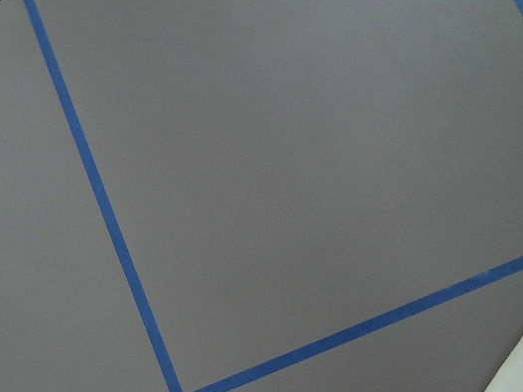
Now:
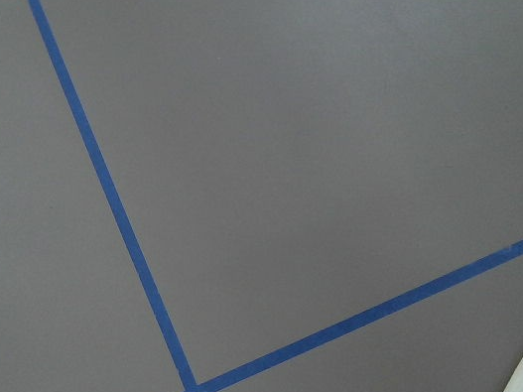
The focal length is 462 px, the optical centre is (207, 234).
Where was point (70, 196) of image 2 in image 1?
[67, 209]
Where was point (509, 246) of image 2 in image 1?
[487, 271]
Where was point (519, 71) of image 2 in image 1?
[506, 99]
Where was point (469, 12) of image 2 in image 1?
[461, 38]
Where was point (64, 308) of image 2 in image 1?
[58, 317]
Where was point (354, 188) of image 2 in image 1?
[341, 209]
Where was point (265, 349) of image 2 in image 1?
[249, 363]
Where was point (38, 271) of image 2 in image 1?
[34, 281]
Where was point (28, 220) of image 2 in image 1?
[25, 232]
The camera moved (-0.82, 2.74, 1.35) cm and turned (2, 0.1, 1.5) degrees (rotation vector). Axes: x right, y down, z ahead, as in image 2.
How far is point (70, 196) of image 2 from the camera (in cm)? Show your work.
Match in image 1: (67, 209)
Lens distortion: small
Corrected for the turn = (67, 209) rotated by (-2, -0.1, -1.5) degrees = (66, 229)
Parallax in y = 229 - 196 = 33 px
Pixels from centre = 229 - 234 = -5 px
Depth = (focal length * move down - pixels from centre * move ahead) / parallax = (462 * 2.74 - (-5) * 1.35) / 33 = (1265.88 - (-6.75)) / 33 = 1272.63 / 33 = 38.6 cm
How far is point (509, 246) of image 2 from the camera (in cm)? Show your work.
Match in image 1: (487, 271)
Lens distortion: small
Corrected for the turn = (487, 271) rotated by (-2, -0.1, -1.5) degrees = (488, 280)
Parallax in y = 280 - 246 = 34 px
Pixels from centre = 280 - 234 = 46 px
Depth = (focal length * move down - pixels from centre * move ahead) / parallax = (462 * 2.74 - 46 * 1.35) / 34 = (1265.88 - 62.1) / 34 = 1203.78 / 34 = 35.4 cm
